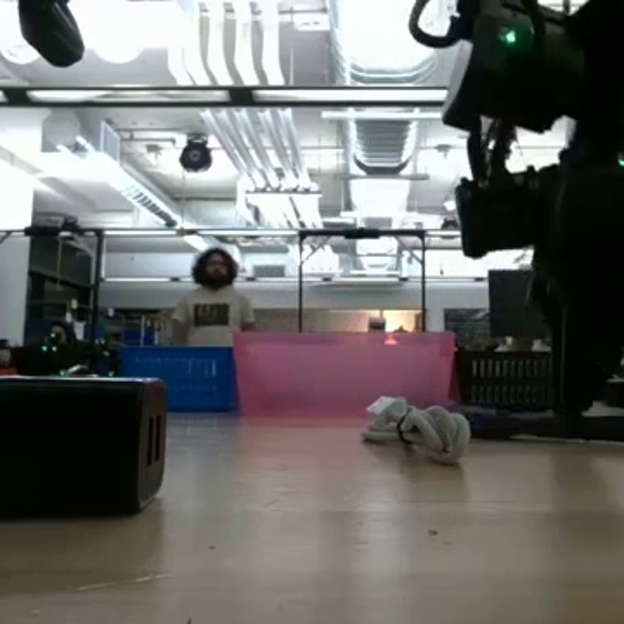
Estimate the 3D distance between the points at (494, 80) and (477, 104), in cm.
1.7
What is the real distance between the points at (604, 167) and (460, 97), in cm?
11.1
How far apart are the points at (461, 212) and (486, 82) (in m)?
0.069
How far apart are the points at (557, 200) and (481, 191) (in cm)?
6.2
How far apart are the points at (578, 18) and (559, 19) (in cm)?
1.3
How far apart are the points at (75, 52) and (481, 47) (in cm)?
33.1
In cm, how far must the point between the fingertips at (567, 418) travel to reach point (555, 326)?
5.8
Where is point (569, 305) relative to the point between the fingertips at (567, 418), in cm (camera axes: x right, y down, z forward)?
-0.7, -5.9, -2.3
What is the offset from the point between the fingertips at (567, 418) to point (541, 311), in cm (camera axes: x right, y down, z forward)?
-0.2, -5.7, 3.8
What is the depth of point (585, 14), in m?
0.308
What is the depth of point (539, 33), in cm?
29.8
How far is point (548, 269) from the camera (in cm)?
27.0
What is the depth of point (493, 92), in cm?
30.6
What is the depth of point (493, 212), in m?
0.306
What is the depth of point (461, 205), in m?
0.308
